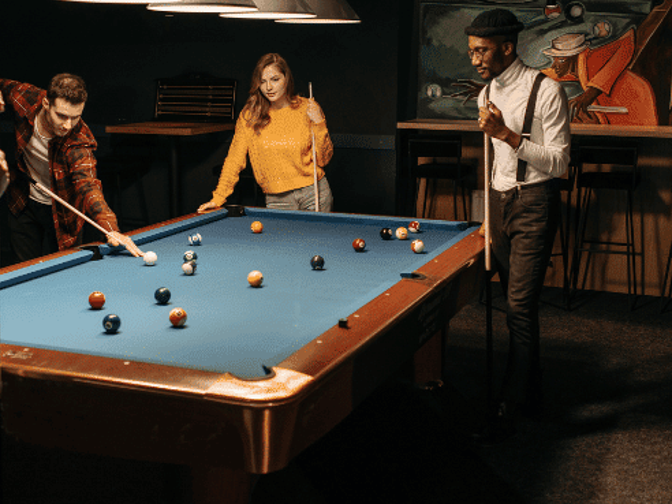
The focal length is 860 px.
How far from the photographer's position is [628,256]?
231 inches

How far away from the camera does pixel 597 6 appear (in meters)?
5.90

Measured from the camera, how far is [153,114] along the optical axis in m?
7.20

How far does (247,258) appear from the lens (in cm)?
316

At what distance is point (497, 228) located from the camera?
3.56 m

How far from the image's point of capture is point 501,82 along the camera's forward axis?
3457 mm

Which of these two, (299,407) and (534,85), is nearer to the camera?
(299,407)

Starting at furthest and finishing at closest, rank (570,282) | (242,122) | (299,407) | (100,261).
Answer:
(570,282)
(242,122)
(100,261)
(299,407)

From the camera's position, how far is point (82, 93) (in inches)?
135

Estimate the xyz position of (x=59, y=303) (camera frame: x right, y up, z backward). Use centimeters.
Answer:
(-80, -15, -246)

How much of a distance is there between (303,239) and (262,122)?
1.03 m

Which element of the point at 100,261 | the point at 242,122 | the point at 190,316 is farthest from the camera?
the point at 242,122

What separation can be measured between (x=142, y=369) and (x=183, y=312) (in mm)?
454

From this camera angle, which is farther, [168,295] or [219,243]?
[219,243]

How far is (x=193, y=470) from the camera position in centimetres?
198

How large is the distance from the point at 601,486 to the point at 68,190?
241 cm

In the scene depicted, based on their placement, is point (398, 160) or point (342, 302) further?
point (398, 160)

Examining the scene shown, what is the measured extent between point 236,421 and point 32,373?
48cm

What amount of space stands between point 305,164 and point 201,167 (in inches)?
109

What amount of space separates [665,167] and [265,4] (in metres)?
3.61

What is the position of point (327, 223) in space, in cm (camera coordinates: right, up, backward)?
(-4, 13, -397)

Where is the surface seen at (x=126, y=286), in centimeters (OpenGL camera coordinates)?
(-67, -11, -271)

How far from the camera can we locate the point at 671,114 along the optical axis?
5.83 meters
